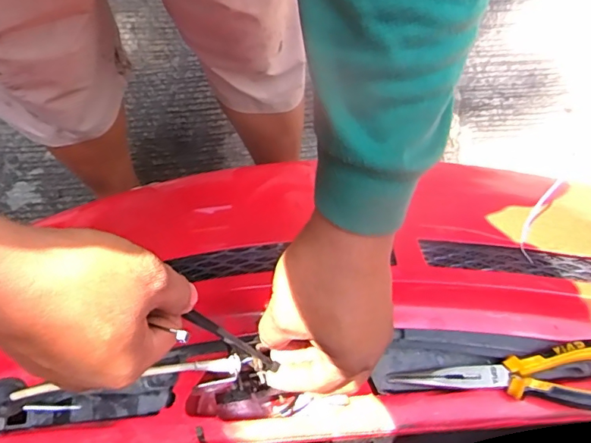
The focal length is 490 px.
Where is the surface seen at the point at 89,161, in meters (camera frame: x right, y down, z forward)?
(-0.349, -0.103, 0.849)

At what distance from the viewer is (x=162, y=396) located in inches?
17.70

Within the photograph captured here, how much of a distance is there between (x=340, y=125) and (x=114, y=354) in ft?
0.552

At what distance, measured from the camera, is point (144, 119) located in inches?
44.65

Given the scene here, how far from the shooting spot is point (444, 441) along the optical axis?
0.412 meters

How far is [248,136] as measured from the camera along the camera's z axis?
794mm

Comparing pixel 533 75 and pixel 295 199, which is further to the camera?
pixel 533 75

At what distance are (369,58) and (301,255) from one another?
0.121 meters

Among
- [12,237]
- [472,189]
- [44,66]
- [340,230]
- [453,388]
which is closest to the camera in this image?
[12,237]

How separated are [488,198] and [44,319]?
0.559 metres

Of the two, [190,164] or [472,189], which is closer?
[472,189]

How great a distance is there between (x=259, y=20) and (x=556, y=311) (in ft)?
1.383

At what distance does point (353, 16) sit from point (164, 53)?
103.3cm

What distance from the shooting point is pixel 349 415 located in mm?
410

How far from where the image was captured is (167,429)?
16.25 inches

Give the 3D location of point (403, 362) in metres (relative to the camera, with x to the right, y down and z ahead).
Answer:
(0.098, 0.127, 0.441)

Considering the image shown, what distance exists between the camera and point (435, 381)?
42.3 cm

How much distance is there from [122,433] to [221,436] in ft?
0.281

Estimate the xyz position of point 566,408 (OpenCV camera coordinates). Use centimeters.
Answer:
(21.8, 15.0, 38.9)

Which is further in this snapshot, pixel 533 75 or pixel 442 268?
pixel 533 75

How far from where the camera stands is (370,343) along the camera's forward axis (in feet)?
0.997

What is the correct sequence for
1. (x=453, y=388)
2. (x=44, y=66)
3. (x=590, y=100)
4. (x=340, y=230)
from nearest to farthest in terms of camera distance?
(x=340, y=230)
(x=453, y=388)
(x=44, y=66)
(x=590, y=100)

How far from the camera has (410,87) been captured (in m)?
0.243
